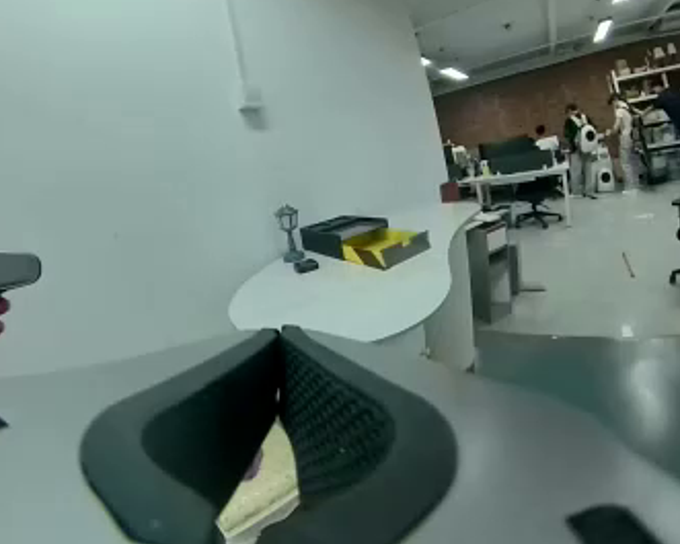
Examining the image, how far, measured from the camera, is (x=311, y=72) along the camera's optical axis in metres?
1.179

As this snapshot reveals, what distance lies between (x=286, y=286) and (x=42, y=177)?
677 mm

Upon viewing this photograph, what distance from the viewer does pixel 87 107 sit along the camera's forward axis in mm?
545

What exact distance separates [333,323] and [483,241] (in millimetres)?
1812

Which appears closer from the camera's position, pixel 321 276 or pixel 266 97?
pixel 321 276

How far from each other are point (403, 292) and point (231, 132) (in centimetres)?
73.0

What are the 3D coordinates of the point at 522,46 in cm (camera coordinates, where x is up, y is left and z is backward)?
(365.2, -342.9, -420.1)

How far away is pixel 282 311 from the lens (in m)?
0.693

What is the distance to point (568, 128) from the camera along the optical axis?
4271 millimetres

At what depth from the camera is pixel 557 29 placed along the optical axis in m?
3.529

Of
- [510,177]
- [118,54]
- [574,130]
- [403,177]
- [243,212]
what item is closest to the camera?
[118,54]

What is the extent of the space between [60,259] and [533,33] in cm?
616.4

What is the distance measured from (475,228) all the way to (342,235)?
1.495m

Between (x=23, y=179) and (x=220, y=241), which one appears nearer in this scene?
(x=23, y=179)

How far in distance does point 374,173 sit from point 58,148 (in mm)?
1414

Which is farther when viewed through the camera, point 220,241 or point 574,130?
point 574,130

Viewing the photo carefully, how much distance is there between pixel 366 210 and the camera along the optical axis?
154.1cm

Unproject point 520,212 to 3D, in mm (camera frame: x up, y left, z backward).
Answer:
(731, -2644, -4271)

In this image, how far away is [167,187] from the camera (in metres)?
0.758

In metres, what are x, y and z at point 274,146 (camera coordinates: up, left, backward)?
(0.454, 0.237, -1.051)

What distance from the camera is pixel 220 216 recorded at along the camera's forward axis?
2.983ft

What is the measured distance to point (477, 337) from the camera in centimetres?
176.5

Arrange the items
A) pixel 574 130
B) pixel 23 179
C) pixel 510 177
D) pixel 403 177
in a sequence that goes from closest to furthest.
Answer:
pixel 23 179 → pixel 403 177 → pixel 510 177 → pixel 574 130
